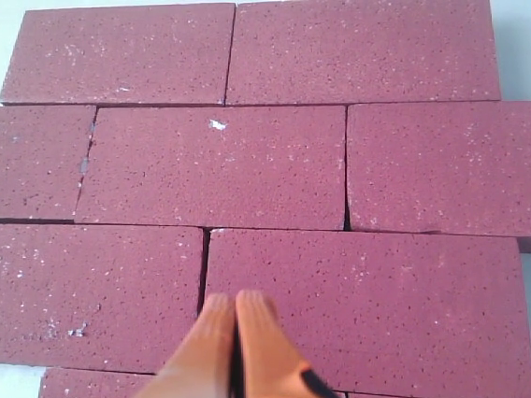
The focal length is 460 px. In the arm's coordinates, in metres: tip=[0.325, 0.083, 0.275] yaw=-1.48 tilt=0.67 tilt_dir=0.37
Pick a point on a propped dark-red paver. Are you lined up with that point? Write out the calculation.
Propped dark-red paver: pixel (101, 298)
Where the gripper would land if lowered vertically: (300, 336)
Offset right in the image ≈ -0.165 m
Offset up in the image ≈ 0.029 m
Image right, in the arm's axes = (cos(yaw), sin(yaw)) = (cos(-1.48), sin(-1.48)) = (0.091, -0.996)
Image up, in the arm's axes = (-sin(yaw), cos(yaw)) = (0.996, 0.091)
Move = offset right · image right + offset up · image up = -0.165 · (0.091, -0.996) + 0.029 · (0.996, 0.091) = (0.014, 0.167) m
Goal = tip + move = (0.325, 0.083) + (0.014, 0.167) = (0.339, 0.250) m
Length of the move = √(0.014² + 0.167²) = 0.168 m
Lined up (within 0.02 m)? 0.168 ≥ 0.02, so no
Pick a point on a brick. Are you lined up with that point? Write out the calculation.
Brick: pixel (394, 313)
Where the gripper would land if lowered vertically: (300, 336)
Offset right in the image ≈ 0.070 m
Offset up in the image ≈ 0.019 m
Image right, in the arm's axes = (cos(yaw), sin(yaw)) = (cos(-1.48), sin(-1.48)) = (0.091, -0.996)
Image up, in the arm's axes = (-sin(yaw), cos(yaw)) = (0.996, 0.091)
Move = offset right · image right + offset up · image up = 0.070 · (0.091, -0.996) + 0.019 · (0.996, 0.091) = (0.025, -0.068) m
Goal = tip + move = (0.325, 0.083) + (0.025, -0.068) = (0.350, 0.015) m
Length of the move = √(0.025² + (-0.068)²) = 0.072 m
Lined up (within 0.02 m)? 0.072 ≥ 0.02, so no
